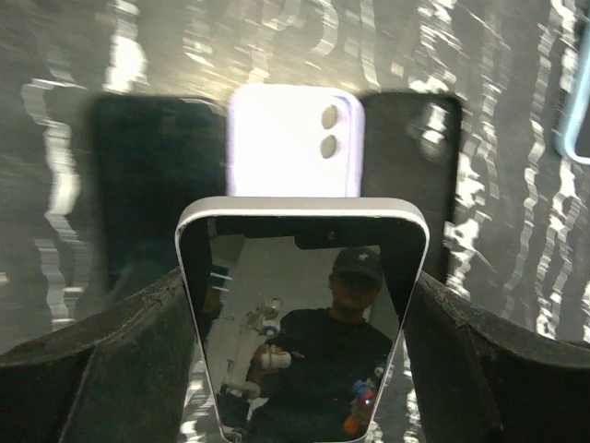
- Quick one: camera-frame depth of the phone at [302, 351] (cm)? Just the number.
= 14.2
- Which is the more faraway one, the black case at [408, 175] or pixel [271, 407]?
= black case at [408, 175]
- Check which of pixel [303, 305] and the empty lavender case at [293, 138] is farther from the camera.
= empty lavender case at [293, 138]
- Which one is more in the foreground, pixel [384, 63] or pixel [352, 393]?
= pixel [352, 393]
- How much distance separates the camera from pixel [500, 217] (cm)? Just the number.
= 29.9
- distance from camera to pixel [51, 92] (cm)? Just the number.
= 20.3
